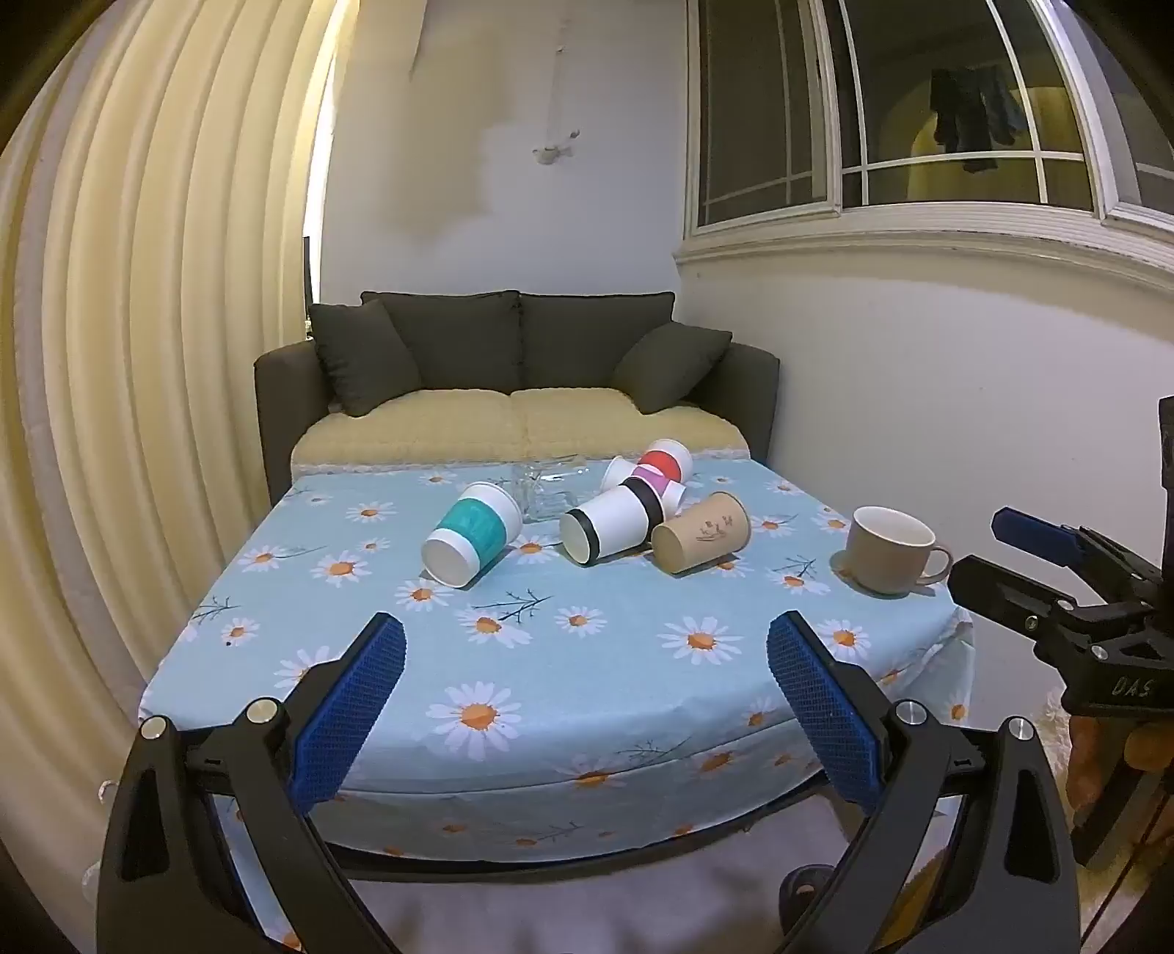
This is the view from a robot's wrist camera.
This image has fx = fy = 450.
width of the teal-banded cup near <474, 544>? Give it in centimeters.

6.4 cm.

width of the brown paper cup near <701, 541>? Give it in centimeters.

6.0 cm.

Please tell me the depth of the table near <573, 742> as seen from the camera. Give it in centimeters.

26.3 cm.

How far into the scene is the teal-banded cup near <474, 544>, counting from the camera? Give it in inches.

15.4 in.

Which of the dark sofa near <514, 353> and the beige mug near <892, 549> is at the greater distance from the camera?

The dark sofa.

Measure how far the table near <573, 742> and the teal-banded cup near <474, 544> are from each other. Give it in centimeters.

19.6 cm.

